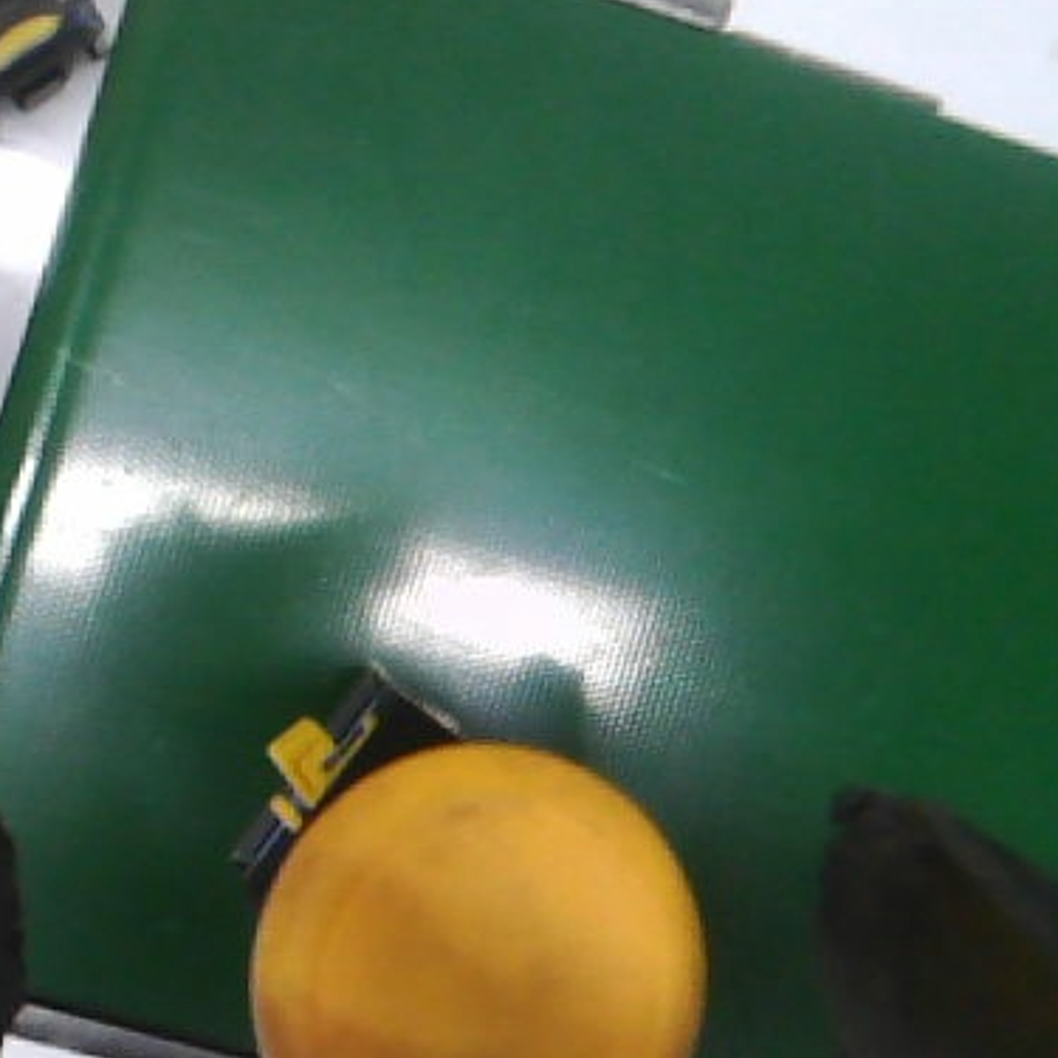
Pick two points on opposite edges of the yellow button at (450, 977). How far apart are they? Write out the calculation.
Physical size ≈ 4.3 cm
Opposite edges: (252, 977), (703, 977)
Apparent size = 703 - 252 = 451 px
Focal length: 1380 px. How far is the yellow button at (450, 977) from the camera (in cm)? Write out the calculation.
Distance = focal length × physical size / apparent size = 1380 × 4.3 / 451 = 13.2 cm
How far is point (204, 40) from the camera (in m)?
0.186
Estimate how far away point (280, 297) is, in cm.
18.7
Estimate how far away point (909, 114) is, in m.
0.193
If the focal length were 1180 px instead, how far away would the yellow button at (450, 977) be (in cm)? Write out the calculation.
Distance = focal length × physical size / apparent size = 1180 × 4.3 / 451 = 11.3 cm
